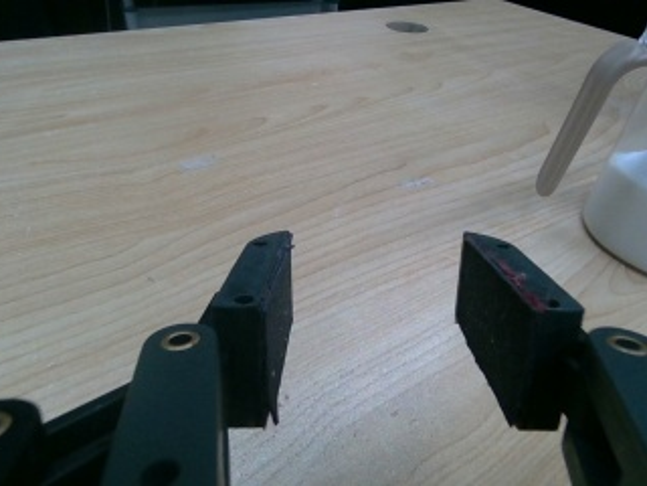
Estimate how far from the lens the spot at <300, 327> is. 16.9 cm
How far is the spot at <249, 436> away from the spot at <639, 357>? 11.0 cm
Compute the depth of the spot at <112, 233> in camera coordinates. 20.6 cm
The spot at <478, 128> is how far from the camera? 31.0 cm
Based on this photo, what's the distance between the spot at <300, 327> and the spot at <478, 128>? 21.6 cm
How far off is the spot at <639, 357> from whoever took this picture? 6.2 cm
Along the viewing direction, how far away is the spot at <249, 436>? 13.6 cm
